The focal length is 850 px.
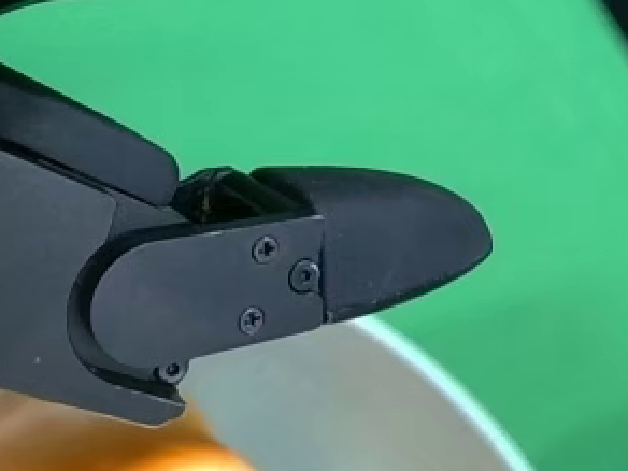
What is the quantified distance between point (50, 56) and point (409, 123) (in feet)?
0.506

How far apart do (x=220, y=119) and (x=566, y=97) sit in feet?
0.716

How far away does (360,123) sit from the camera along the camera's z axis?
0.345 metres

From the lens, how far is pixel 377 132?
0.348 m

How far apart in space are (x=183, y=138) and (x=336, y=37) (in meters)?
0.102

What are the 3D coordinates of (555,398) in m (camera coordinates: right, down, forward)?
(0.094, 0.063, 0.334)

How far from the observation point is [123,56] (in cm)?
29.5

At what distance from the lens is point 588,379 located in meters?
0.350

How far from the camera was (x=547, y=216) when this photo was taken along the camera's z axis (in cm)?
38.6

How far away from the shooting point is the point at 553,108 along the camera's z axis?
430 millimetres

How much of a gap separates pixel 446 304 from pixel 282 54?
11.9 cm

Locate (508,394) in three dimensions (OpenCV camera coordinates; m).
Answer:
(0.073, 0.059, 0.321)

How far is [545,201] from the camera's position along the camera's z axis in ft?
1.281

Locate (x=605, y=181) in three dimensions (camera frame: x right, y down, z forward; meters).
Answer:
(0.149, -0.028, 0.425)

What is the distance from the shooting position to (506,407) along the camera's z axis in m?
0.318

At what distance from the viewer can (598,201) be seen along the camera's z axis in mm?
415

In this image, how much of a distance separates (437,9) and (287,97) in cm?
12.5
